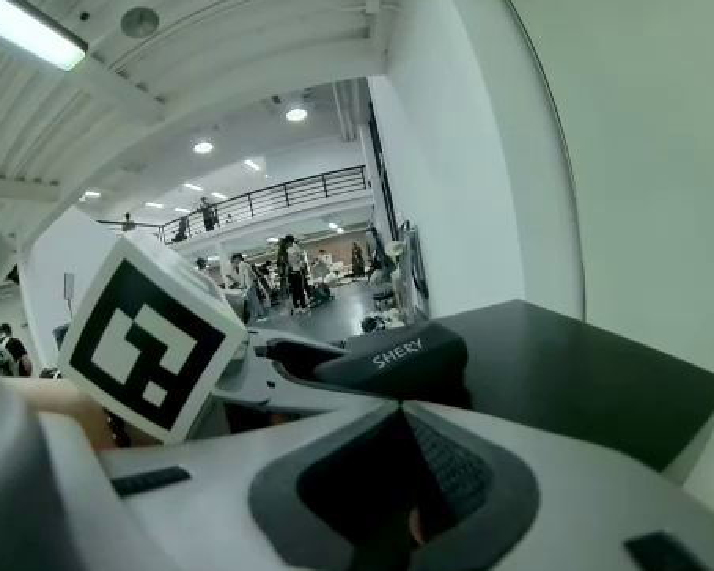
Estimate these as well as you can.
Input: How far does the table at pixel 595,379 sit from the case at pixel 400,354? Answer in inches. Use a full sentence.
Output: The distance from the case at pixel 400,354 to the table at pixel 595,379 is 7.7 inches.
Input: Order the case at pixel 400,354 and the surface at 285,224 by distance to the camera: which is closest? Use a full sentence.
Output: Looking at the case at pixel 400,354 and the surface at 285,224, what sits nearer the lens is the case at pixel 400,354.
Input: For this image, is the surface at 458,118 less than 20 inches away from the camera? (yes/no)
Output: No.
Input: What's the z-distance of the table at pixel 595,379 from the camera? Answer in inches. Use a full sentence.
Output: The image puts the table at pixel 595,379 at a depth of 5.9 inches.
